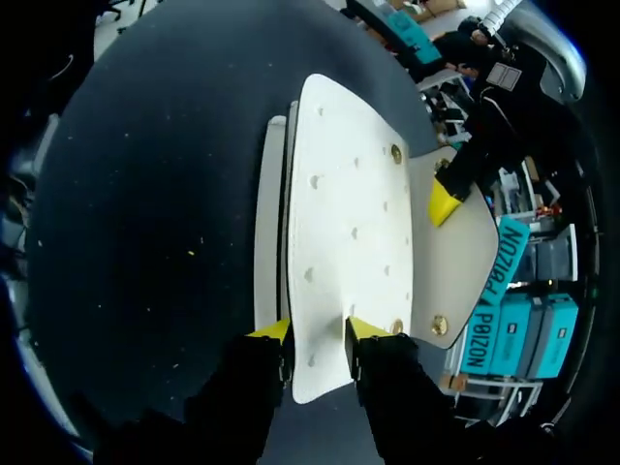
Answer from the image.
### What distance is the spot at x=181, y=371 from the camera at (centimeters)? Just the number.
8.9

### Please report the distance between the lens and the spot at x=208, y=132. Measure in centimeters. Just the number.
11.4

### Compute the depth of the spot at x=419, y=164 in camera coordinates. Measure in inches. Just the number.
7.3

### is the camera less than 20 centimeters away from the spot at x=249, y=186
Yep

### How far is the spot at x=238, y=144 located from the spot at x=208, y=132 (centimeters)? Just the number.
2.5

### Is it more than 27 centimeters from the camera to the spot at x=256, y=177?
Nope

